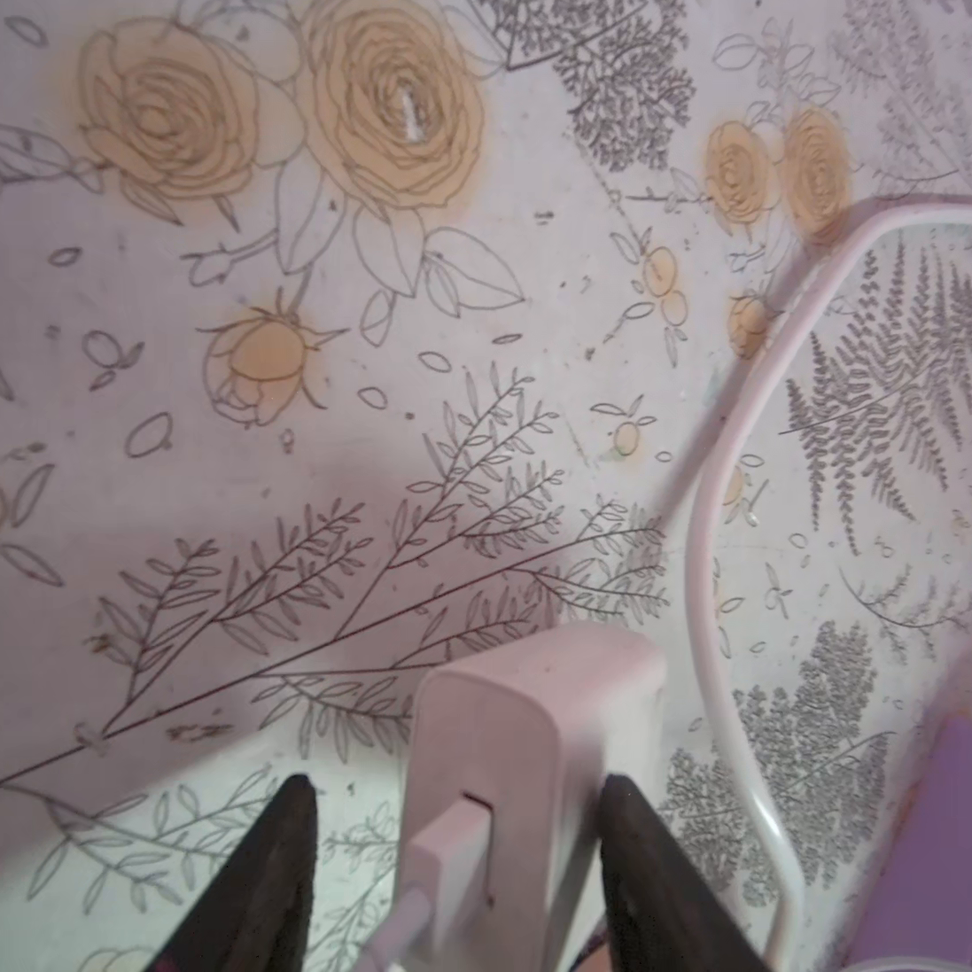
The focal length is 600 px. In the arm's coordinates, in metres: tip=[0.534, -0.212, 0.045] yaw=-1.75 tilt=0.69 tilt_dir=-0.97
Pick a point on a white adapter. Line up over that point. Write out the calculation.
White adapter: at (541, 715)
Where the gripper would land: (459, 807)
Gap right in the picture ≈ 0.004 m
Gap up in the picture ≈ 0.019 m
Picture right, in the arm's axes = (cos(yaw), sin(yaw)) = (cos(-1.75), sin(-1.75)) = (-0.178, -0.984)
Picture up, in the arm's axes = (-sin(yaw), cos(yaw)) = (0.984, -0.178)
Move = gap right × picture right + gap up × picture up = 0.004 × (-0.178, -0.984) + 0.019 × (0.984, -0.178) = (0.018, -0.007) m
New position = tip + move = (0.534, -0.212) + (0.018, -0.007) = (0.552, -0.219) m
Distance to move = √(0.018² + (-0.007)²) = 0.019 m
Lined up before the move (within 0.02 m)? 0.019 < 0.02, so yes
